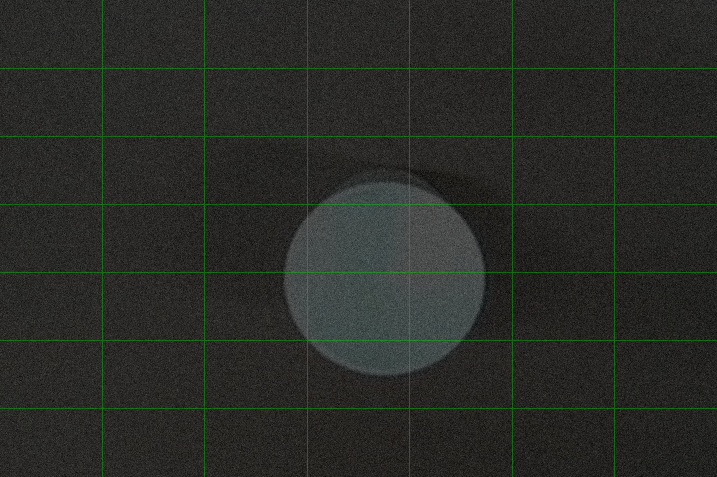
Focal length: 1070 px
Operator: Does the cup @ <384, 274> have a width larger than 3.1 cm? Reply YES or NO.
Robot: YES
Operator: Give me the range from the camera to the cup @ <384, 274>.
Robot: approx. 41.3 cm
